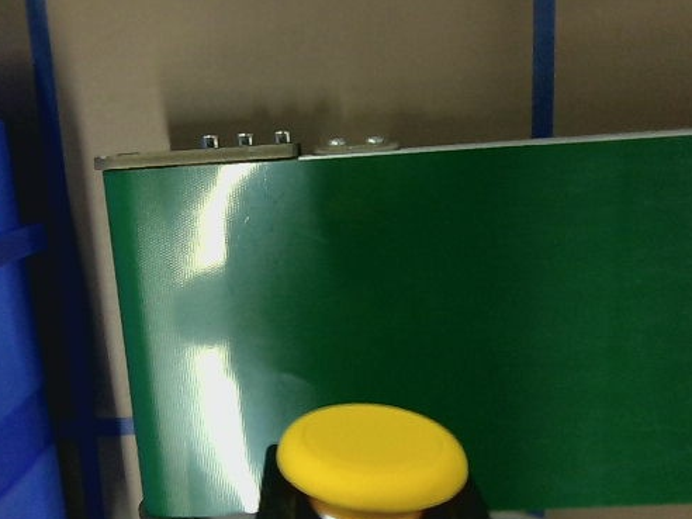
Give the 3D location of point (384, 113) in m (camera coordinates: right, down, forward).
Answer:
(0.018, -0.070, 0.312)

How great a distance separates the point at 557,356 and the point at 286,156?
0.133 metres

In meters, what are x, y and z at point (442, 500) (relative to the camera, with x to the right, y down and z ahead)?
(0.019, 0.049, 0.133)

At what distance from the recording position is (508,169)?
0.249 m

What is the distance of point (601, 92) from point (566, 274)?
4.12 inches

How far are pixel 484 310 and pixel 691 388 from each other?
89mm

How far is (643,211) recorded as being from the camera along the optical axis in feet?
0.828

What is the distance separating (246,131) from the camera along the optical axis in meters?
0.314

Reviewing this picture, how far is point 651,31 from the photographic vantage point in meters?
0.303

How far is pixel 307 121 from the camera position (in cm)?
31.3

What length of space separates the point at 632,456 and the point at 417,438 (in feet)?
0.552

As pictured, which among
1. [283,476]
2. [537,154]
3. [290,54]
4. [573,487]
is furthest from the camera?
[290,54]

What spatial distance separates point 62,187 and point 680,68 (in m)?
0.301

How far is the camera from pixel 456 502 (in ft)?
0.431

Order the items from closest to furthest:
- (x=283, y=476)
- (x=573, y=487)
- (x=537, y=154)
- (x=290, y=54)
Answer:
(x=283, y=476) < (x=537, y=154) < (x=573, y=487) < (x=290, y=54)

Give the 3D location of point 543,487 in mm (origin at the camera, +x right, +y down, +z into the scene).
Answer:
(81, 94, 274)

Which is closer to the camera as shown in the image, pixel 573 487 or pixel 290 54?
pixel 573 487

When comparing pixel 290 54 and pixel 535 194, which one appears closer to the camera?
pixel 535 194

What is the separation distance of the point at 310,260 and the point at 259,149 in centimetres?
4.7

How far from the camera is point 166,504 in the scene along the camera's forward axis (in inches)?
10.90

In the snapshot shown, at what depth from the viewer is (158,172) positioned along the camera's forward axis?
0.249 m

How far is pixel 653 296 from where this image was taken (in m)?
0.259

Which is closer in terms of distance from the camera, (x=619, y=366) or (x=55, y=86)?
(x=619, y=366)
